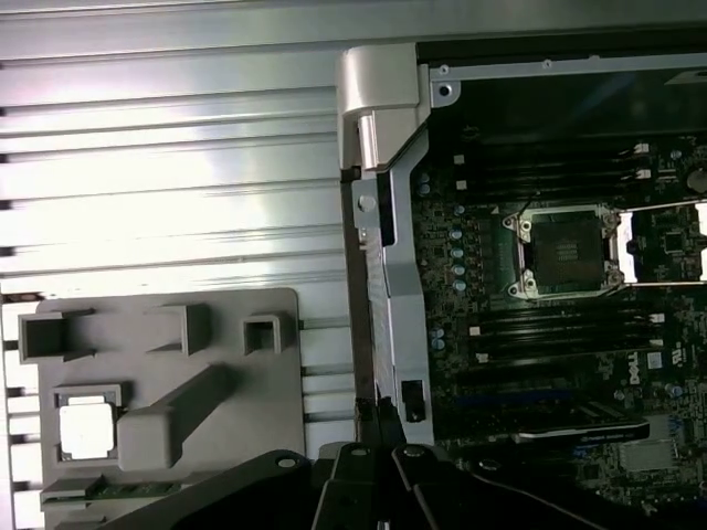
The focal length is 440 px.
The spot at pixel (x=613, y=278) — depth, in millimetres? Answer in a sentence.
Answer: It's 353 millimetres away.
Say whether the computer case near (x=381, y=123) sits closer to the lens than the grey holder near (x=283, y=398) does.
Answer: Yes.
Which one is closer to the lens, the spot at pixel (x=382, y=56) or the spot at pixel (x=662, y=468), in this image? Answer in a sentence.
Answer: The spot at pixel (x=382, y=56) is closest.
Find out if the cpu near (x=87, y=430) is farther than 700 millimetres from the camera
Answer: No.
